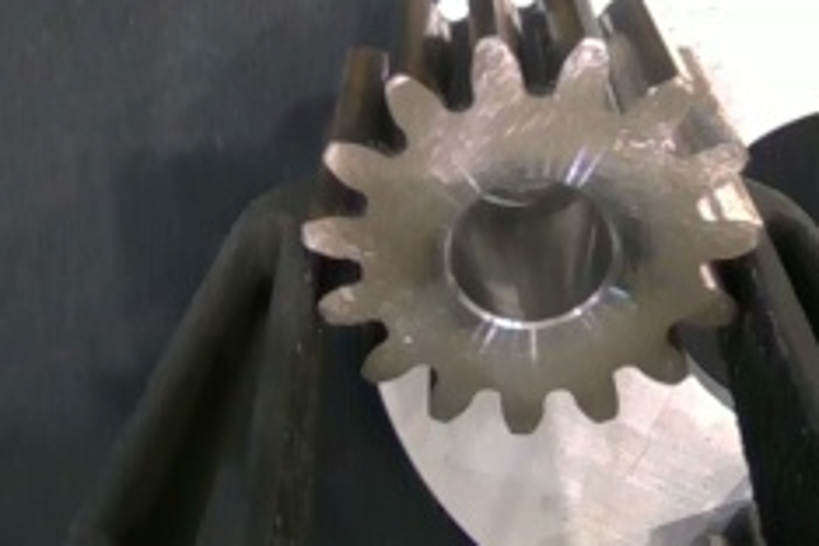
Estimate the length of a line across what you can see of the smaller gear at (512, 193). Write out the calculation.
Real size ≈ 3.5 cm
Edge pixels: (346, 136), (713, 264)
Size in pixels = √((713 − 346)² + (264 − 136)²) = 389 px
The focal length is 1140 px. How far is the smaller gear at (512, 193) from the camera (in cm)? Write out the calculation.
Distance = focal length × real size / size in pixels = 1140 × 3.5 / 389 = 10.3 cm
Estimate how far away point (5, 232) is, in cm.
17.2
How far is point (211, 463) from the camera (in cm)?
8.7
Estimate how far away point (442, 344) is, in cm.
11.1
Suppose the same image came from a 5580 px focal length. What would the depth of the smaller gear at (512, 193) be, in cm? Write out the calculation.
Distance = focal length × real size / size in pixels = 5580 × 3.5 / 389 = 50.2 cm
